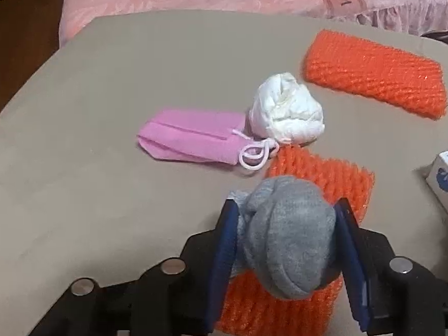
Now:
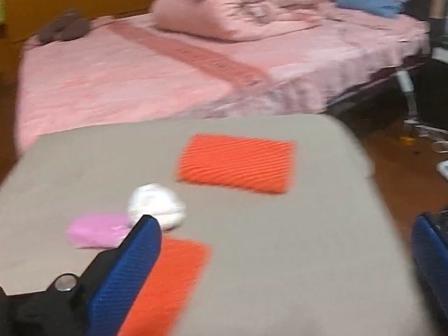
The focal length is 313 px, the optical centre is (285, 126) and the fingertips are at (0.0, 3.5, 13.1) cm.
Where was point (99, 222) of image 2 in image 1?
[190, 122]
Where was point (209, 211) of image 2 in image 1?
[355, 125]
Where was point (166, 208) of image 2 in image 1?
[309, 111]
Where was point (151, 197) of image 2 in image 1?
[291, 91]
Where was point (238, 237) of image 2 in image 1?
[401, 165]
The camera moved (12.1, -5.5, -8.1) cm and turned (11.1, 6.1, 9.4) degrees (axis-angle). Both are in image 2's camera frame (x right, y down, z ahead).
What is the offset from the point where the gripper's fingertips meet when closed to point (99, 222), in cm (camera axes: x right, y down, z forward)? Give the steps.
In image 1: (190, 122)
Lens distortion: too large to triangulate
Depth ≈ 28.2 cm
Right of the camera ≈ -20.1 cm
Down from the camera ≈ 10.3 cm
Offset = (right, down, depth) − fingertips = (-20.1, 10.3, 28.2) − (0.0, 3.5, 13.1) = (-20.1, 6.8, 15.1) cm
Would the fingertips close on that exact spot? no
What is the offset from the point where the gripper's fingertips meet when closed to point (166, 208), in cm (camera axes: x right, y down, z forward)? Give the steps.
In image 1: (309, 111)
Lens distortion: too large to triangulate
Depth ≈ 30.2 cm
Right of the camera ≈ -12.5 cm
Down from the camera ≈ 8.6 cm
Offset = (right, down, depth) − fingertips = (-12.5, 8.6, 30.2) − (0.0, 3.5, 13.1) = (-12.5, 5.1, 17.1) cm
Would the fingertips close on that exact spot? no
